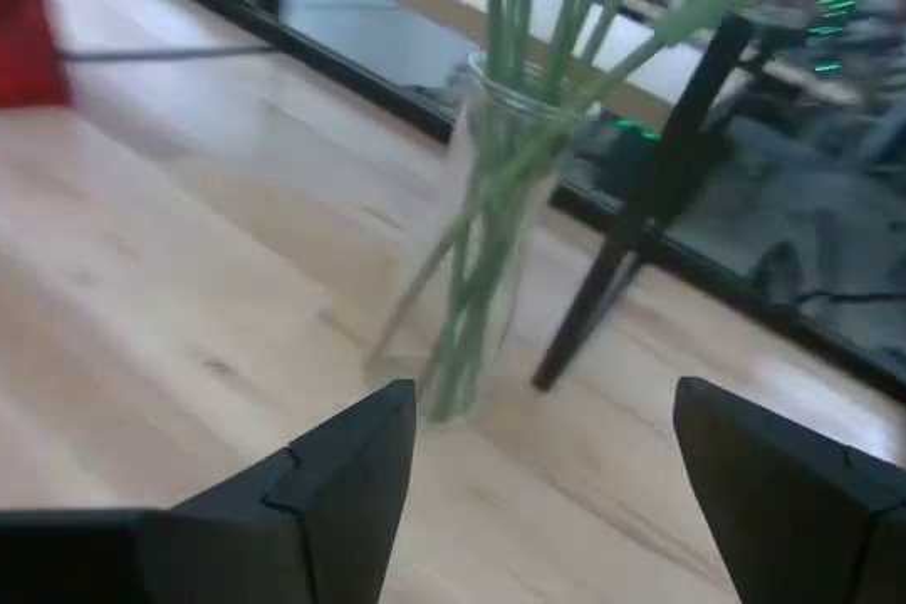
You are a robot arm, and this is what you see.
### Could you work out the full three-part move from my fingertips to the vase, in inches?
0.2 in left, 1.8 in up, 3.0 in forward.

